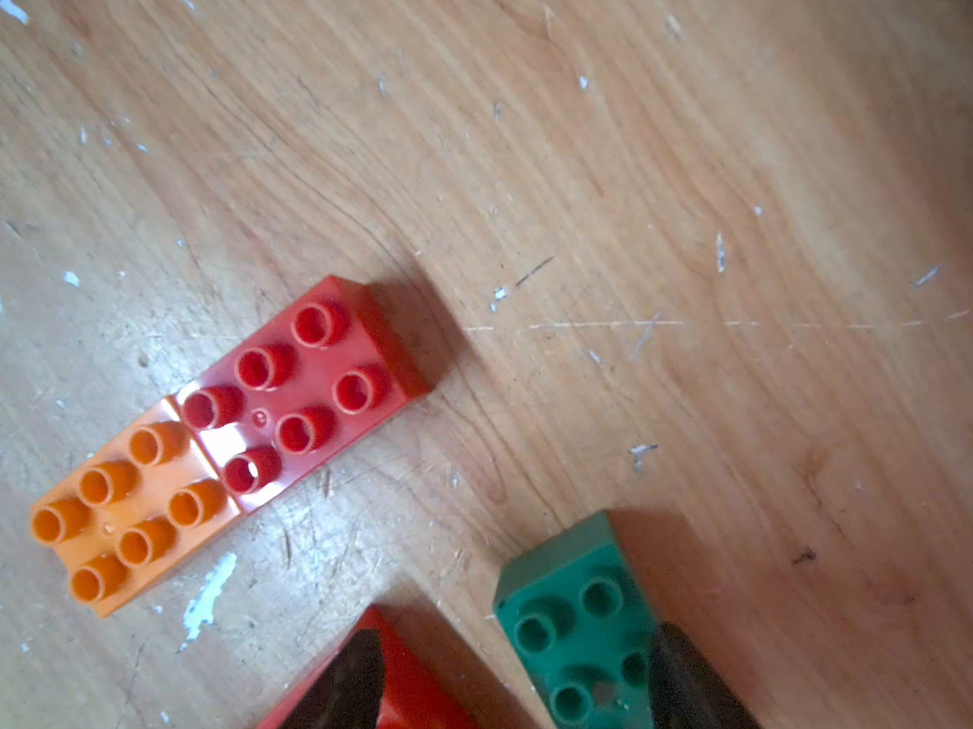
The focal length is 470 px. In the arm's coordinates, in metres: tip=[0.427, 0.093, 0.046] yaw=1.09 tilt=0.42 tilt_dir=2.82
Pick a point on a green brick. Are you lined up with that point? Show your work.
Green brick: pixel (569, 604)
Where the gripper would land: (522, 632)
Gap right in the picture ≈ 0.010 m
Gap up in the picture ≈ 0.004 m
Picture right, in the arm's axes = (cos(yaw), sin(yaw)) = (cos(1.09), sin(1.09)) = (0.462, 0.887)
Picture up, in the arm's axes = (-sin(yaw), cos(yaw)) = (-0.887, 0.462)
Move = gap right · picture right + gap up · picture up = 0.010 · (0.462, 0.887) + 0.004 · (-0.887, 0.462) = (0.001, 0.011) m
Target = tip + move = (0.427, 0.093) + (0.001, 0.011) = (0.428, 0.104) m
Distance to move = √(0.001² + 0.011²) = 0.011 m
Lined up (within 0.02 m)? 0.011 < 0.02, so yes
